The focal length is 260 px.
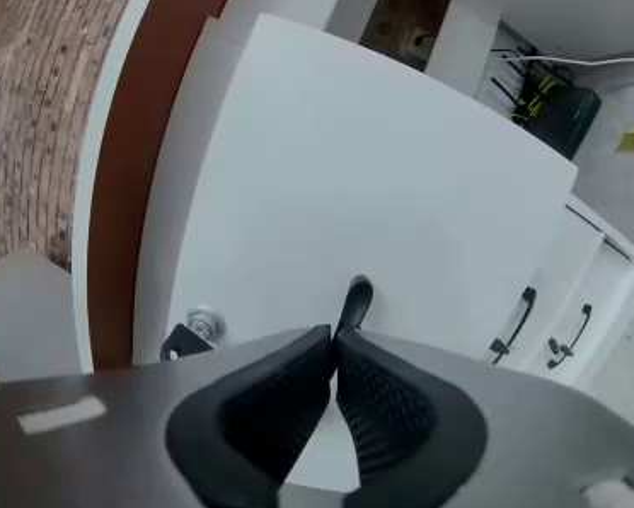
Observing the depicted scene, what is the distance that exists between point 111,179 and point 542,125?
3.052 feet

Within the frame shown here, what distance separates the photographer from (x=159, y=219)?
17.7 centimetres

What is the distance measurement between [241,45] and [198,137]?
71 millimetres

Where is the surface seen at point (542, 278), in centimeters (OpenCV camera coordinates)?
(25.1, 3.8, 23.0)

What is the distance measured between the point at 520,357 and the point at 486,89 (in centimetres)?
67.9

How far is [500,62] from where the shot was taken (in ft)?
1.595

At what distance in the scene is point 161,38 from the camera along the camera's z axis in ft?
0.325

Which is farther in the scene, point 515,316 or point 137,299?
point 515,316

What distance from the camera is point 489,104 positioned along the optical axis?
1.816ft

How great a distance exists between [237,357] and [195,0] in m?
0.192

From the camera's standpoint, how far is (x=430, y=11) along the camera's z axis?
0.468m

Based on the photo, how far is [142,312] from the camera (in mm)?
210

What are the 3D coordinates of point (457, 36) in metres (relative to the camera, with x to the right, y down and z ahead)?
(0.347, -0.525, 0.432)

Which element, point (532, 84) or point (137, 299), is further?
point (532, 84)

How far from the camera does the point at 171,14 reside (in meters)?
0.094

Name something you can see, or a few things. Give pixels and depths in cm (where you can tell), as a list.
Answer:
- dark handle (357, 294)
- drawer (553, 288): 23.9 cm
- round silver lock (198, 324)

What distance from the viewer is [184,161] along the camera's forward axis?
0.535ft
